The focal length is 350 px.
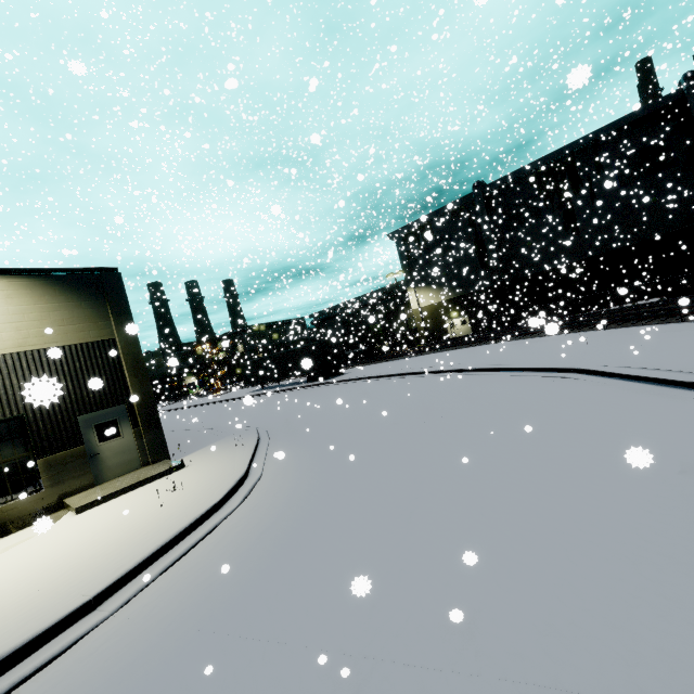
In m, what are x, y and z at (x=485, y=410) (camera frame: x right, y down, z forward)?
(4.26, 1.95, 10.69)

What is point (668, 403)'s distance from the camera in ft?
25.1

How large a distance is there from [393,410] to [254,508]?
729 centimetres

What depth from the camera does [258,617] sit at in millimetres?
4410

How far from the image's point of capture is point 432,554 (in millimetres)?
4742

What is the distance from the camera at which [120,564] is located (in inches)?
243

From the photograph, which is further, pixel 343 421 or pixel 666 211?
pixel 666 211

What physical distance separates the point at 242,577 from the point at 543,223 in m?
40.9

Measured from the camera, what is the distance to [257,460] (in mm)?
11445

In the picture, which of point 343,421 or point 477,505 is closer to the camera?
point 477,505

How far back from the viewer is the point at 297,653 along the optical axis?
12.2 ft

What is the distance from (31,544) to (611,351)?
18749 millimetres

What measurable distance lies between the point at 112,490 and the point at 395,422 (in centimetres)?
927

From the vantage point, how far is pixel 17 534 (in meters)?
10.2

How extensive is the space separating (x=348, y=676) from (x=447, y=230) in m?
44.6

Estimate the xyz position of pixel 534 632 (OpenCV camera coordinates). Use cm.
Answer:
(176, 270, 327)

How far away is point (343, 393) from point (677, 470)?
18.0m

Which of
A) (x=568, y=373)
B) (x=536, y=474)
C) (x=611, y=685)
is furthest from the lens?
(x=568, y=373)

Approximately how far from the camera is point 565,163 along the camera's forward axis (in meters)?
33.1

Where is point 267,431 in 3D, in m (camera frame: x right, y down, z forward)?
(-3.69, 3.89, 16.06)

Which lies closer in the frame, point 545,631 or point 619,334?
point 545,631

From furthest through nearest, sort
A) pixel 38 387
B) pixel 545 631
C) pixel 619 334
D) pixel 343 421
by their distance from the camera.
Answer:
pixel 619 334 > pixel 343 421 > pixel 545 631 > pixel 38 387

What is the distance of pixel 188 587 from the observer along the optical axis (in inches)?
216
